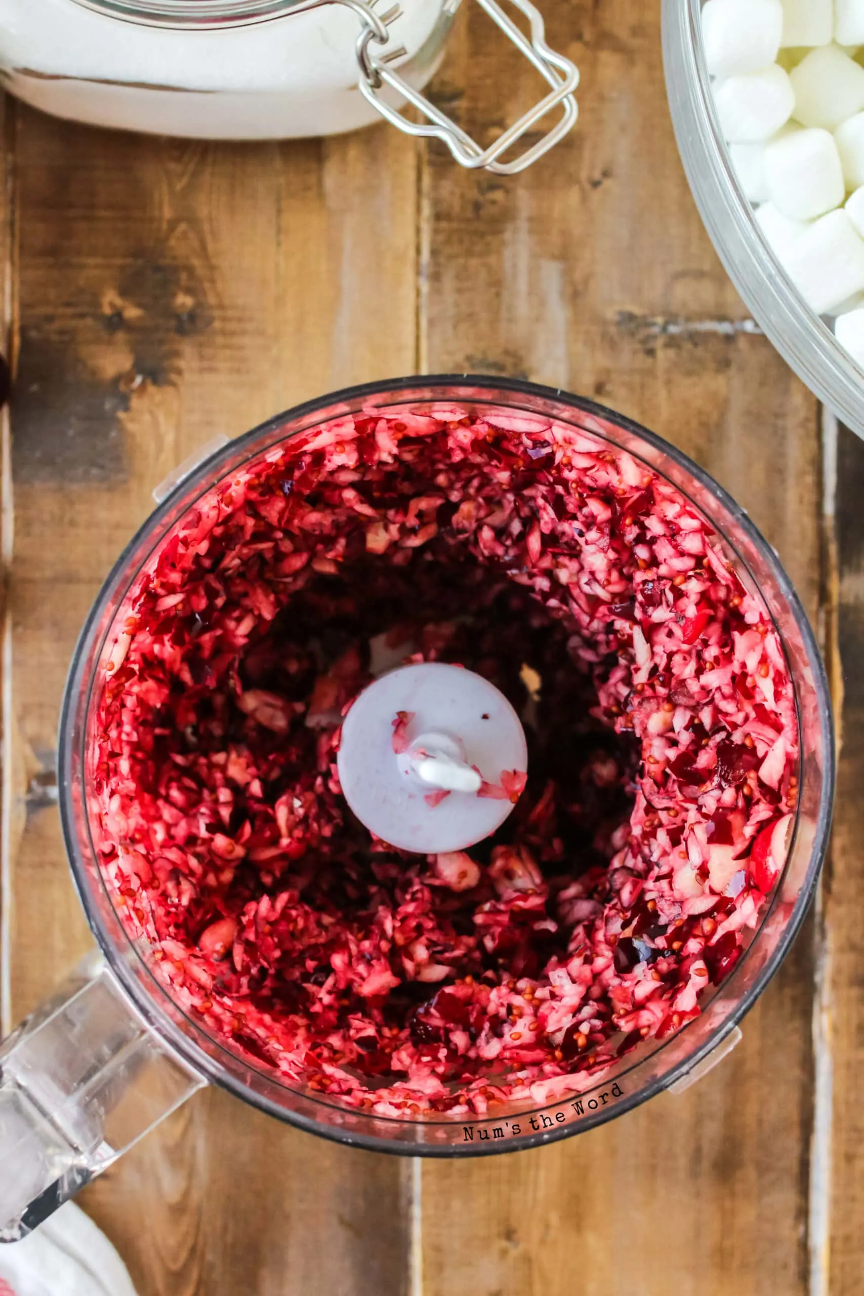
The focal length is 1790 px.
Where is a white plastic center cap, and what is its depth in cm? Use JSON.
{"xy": [432, 758], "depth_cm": 28.8}
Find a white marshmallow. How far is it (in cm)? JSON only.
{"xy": [805, 174], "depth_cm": 29.2}
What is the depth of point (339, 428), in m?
0.281
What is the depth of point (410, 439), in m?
0.285
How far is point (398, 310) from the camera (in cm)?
31.9
